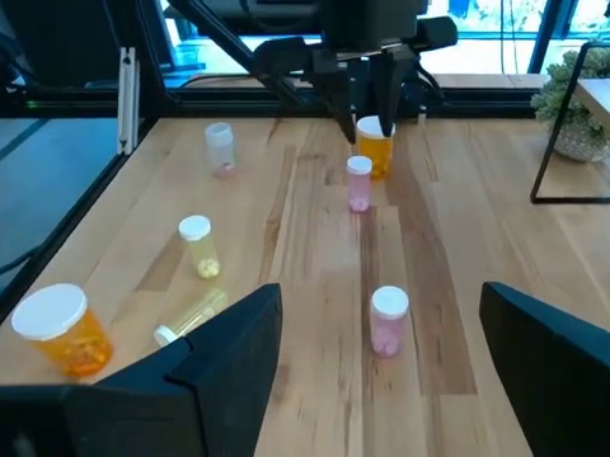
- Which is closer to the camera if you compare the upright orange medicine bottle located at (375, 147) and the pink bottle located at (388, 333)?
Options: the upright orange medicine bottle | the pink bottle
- the pink bottle
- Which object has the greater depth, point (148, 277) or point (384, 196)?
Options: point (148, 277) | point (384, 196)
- point (384, 196)
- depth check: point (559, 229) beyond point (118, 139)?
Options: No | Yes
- No
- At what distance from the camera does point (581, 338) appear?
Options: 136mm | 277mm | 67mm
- 67mm
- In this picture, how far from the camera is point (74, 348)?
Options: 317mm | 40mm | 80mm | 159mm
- 317mm
